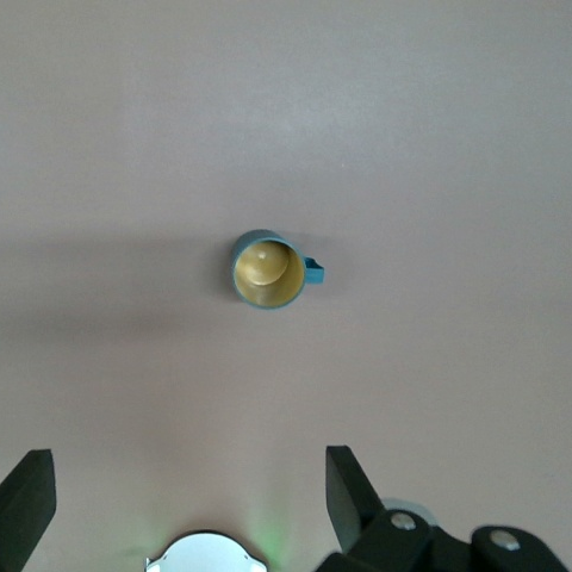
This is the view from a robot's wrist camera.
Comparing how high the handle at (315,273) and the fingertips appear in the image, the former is higher.
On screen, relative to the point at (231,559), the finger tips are higher.
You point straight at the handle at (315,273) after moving 123 mm right and 33 mm up.
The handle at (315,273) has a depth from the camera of 532 mm.
